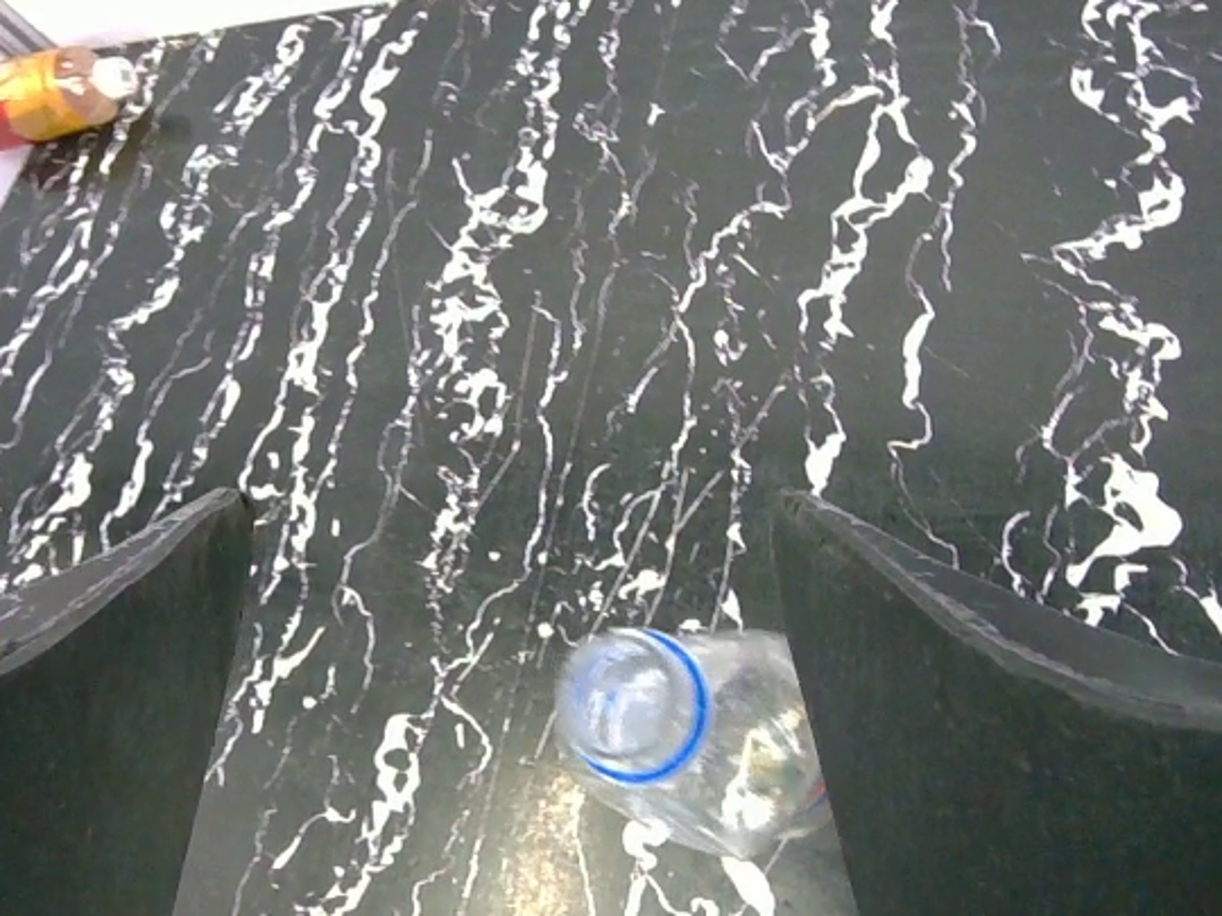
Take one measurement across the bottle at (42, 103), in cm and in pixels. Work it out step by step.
Physical size ≈ 6.6 cm
Edge pixels: (32, 56), (50, 138)
Apparent size = √((50 - 32)² + (138 - 56)²) = 84 px
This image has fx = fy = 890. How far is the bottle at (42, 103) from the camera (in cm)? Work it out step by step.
Depth = focal length · physical size / apparent size = 890 · 6.6 / 84 = 69.9 cm
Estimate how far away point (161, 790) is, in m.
0.11
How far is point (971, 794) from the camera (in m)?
0.08
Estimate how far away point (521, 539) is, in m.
0.46
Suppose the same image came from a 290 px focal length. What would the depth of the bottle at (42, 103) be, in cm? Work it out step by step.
Depth = focal length · physical size / apparent size = 290 · 6.6 / 84 = 22.8 cm
